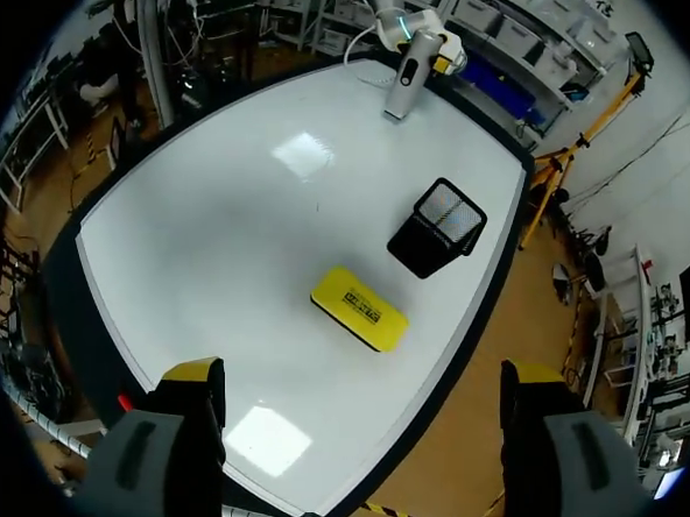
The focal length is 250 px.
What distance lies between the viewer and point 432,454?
0.87m

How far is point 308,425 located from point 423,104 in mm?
689

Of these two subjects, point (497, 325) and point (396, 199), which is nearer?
point (396, 199)

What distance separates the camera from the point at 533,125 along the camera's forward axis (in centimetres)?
126.0

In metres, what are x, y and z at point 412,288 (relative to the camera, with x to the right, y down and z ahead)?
(0.088, 0.039, 0.315)

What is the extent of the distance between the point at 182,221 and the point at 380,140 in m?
0.36

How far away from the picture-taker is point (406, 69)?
314 millimetres

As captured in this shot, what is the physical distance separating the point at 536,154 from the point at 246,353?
2437 millimetres

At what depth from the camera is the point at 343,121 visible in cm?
41.9

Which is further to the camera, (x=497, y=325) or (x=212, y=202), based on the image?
(x=497, y=325)

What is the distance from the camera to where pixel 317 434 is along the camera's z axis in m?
0.22

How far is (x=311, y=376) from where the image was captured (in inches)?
9.88

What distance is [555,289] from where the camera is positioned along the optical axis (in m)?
1.41

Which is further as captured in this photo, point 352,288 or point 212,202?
point 212,202

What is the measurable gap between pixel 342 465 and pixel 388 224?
328 millimetres

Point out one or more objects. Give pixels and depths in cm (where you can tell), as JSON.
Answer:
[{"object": "eraser", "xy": [360, 307], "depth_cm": 26.5}, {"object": "holder", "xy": [437, 227]}, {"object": "distant probe", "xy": [402, 84], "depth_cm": 34.3}]

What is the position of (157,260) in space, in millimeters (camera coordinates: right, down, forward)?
(-253, 3, 261)

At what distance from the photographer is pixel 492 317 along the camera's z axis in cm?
121.0
